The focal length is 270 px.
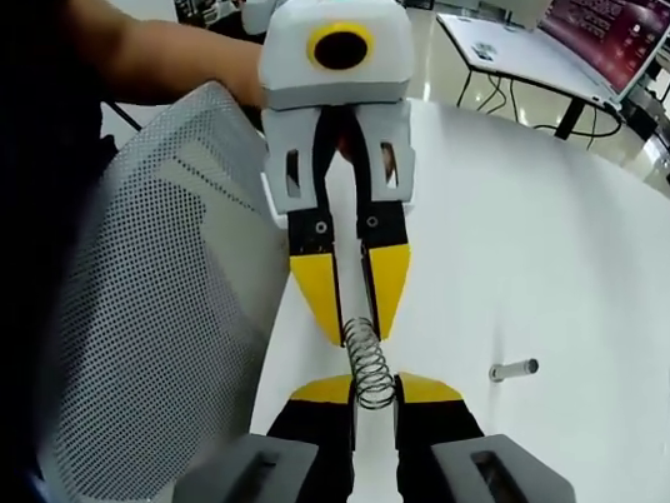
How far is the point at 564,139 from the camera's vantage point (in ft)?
1.33

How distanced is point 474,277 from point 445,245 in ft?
0.14

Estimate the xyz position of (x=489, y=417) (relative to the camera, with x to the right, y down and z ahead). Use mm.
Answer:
(126, 141, 162)

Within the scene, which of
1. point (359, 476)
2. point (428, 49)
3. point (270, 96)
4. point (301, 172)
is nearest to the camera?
point (270, 96)

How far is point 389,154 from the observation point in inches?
5.07

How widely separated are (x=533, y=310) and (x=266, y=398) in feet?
0.86

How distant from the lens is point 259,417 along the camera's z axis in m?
0.19

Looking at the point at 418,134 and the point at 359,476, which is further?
the point at 418,134

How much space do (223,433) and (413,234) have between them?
279 millimetres

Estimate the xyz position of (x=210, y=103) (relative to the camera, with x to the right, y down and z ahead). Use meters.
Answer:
(-0.105, -0.120, 0.175)

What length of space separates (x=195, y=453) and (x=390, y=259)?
0.783ft

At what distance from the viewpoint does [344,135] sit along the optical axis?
14.7 centimetres

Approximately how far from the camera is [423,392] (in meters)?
0.08

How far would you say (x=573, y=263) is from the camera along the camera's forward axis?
0.723ft

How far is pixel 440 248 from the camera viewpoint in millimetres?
250

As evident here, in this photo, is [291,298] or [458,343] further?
[291,298]

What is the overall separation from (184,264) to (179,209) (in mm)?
44

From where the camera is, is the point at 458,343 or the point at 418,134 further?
the point at 418,134

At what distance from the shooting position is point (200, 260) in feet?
0.68

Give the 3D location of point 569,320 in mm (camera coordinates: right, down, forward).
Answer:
(243, 72, 189)

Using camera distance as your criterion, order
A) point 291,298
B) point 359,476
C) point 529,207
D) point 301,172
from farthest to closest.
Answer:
point 529,207
point 291,298
point 359,476
point 301,172

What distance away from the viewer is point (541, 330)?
0.19 metres

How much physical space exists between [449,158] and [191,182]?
306 mm
